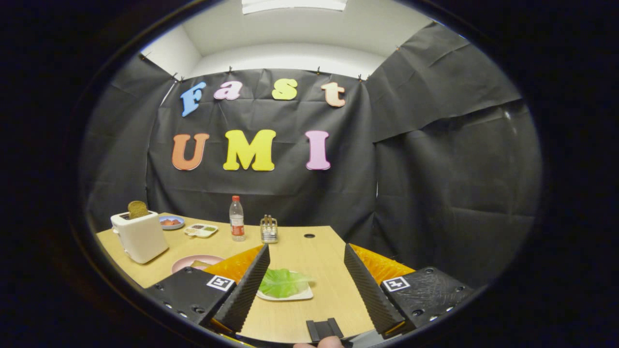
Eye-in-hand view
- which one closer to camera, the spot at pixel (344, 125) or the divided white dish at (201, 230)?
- The divided white dish at (201, 230)
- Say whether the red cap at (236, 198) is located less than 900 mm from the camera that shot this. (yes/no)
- Yes
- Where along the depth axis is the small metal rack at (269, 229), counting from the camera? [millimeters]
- Around 608 mm
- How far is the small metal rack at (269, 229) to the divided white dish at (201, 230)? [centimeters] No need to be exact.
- Around 37 cm
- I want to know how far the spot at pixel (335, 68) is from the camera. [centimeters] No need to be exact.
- Around 113 cm
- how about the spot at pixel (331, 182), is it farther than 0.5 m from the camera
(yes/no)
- Yes
